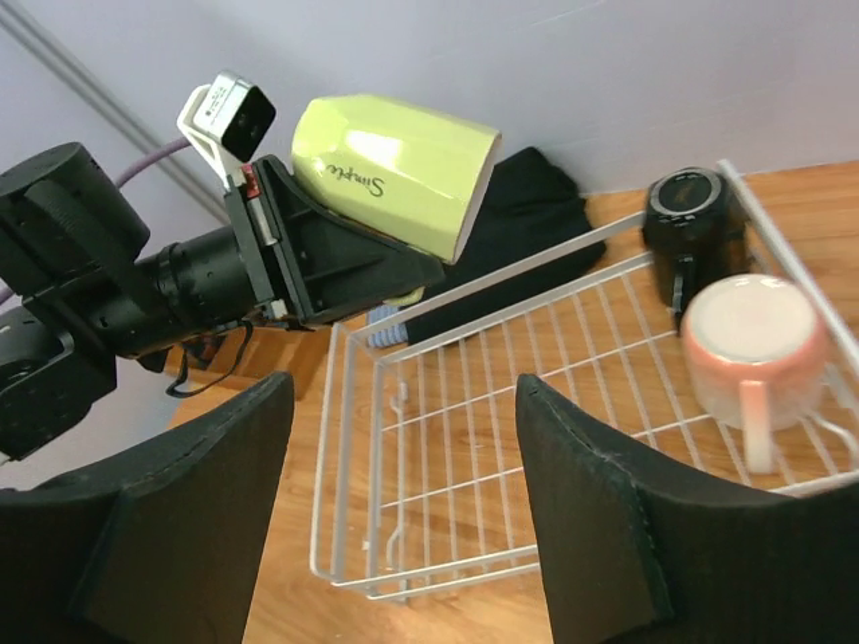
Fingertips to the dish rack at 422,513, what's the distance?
Something like 0.430 m.
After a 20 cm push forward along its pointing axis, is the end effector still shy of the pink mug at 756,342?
no
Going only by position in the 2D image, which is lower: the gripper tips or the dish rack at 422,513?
The dish rack at 422,513 is lower in the 2D image.
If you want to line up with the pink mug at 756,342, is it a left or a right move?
It's right for the pink mug at 756,342.
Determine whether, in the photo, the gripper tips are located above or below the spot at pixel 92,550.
The gripper tips appear above the spot at pixel 92,550 in the photo.
